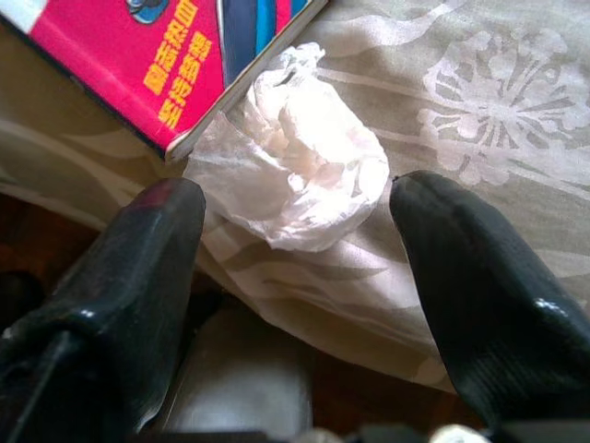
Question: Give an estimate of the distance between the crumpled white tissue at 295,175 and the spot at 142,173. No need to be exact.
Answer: Straight line: 53 millimeters.

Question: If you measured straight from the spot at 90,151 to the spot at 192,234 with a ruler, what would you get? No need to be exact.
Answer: Around 61 millimeters.

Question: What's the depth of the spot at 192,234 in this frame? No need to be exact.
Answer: It's roughly 86 millimeters from the lens.

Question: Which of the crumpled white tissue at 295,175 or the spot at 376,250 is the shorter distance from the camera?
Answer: Going with the crumpled white tissue at 295,175.

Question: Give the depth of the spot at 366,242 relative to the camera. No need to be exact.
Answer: The depth is 130 millimeters.

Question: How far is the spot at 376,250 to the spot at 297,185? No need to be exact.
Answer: 42 millimeters

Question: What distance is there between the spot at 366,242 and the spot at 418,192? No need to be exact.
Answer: roughly 43 millimeters

